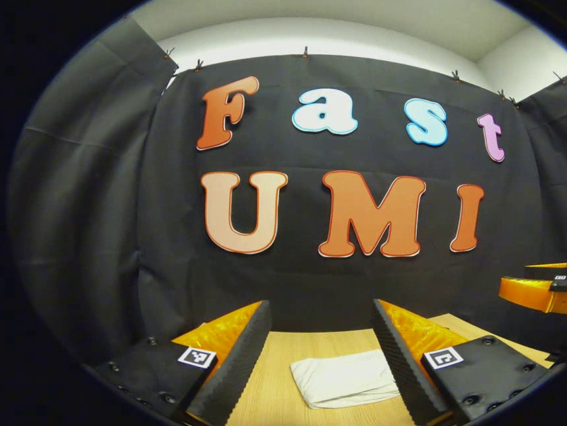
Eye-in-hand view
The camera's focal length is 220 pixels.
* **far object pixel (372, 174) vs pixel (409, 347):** pixel (372, 174)
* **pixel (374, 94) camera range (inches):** 18
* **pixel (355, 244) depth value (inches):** 19
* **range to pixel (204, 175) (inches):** 21
